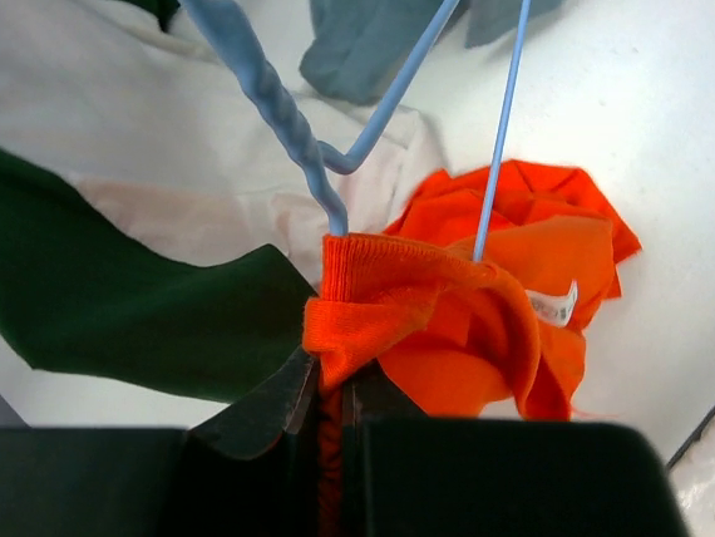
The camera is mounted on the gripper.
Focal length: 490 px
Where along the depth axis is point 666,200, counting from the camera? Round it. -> 42 cm
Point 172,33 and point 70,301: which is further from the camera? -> Point 172,33
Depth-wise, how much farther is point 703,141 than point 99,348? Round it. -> 16 cm
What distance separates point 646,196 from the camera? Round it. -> 42 cm
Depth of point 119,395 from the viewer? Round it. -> 56 cm
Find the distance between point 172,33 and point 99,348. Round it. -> 46 cm
